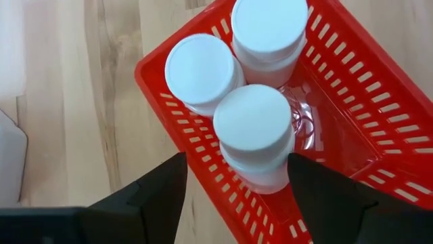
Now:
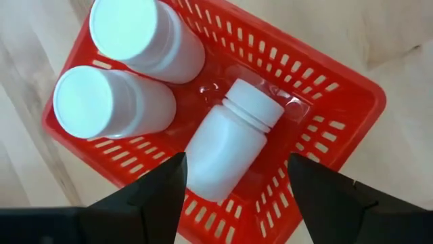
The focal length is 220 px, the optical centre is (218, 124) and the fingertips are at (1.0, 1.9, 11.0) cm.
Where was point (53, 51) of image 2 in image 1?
[148, 21]
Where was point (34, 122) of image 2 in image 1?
[102, 78]
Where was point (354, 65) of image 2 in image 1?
out of view
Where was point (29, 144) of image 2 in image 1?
[89, 97]
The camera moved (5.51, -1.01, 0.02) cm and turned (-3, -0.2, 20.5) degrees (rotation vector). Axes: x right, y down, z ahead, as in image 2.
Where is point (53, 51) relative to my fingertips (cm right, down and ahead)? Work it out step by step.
Same point in image 1: (148, 21)
Lens distortion: small
Corrected for the turn = (148, 21) rotated by (3, 0.2, -20.5) degrees = (113, 39)
Shift in x = 113 - 53 = 60 px
Pixels from centre = 113 - 218 = -105 px
Depth = (focal length * move right - pixels from centre * move ahead) / shift = (220 * 5.51 - (-105) * 0.02) / 60 = (1212.2 - (-2.1)) / 60 = 1214.3 / 60 = 20.2 cm
Right of the camera: about -15.4 cm
Down from the camera: about -6.8 cm
Offset = (right, down, depth) - fingertips = (-15.4, -6.8, 20.2) - (1.0, 1.9, 11.0) = (-16.4, -8.7, 9.2) cm
Between the fingers? no
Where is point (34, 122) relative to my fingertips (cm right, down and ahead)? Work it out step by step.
Same point in image 1: (102, 78)
Lens distortion: small
Corrected for the turn = (102, 78) rotated by (3, 0.2, -20.5) degrees = (91, 110)
Shift in x = 91 - 34 = 57 px
Pixels from centre = 91 - 218 = -127 px
Depth = (focal length * move right - pixels from centre * move ahead) / shift = (220 * 5.51 - (-127) * 0.02) / 57 = (1212.2 - (-2.54)) / 57 = 1214.74 / 57 = 21.3 cm
Right of the camera: about -18.0 cm
Down from the camera: about -0.2 cm
Offset = (right, down, depth) - fingertips = (-18.0, -0.2, 21.3) - (1.0, 1.9, 11.0) = (-19.0, -2.1, 10.3) cm
Between the fingers? no
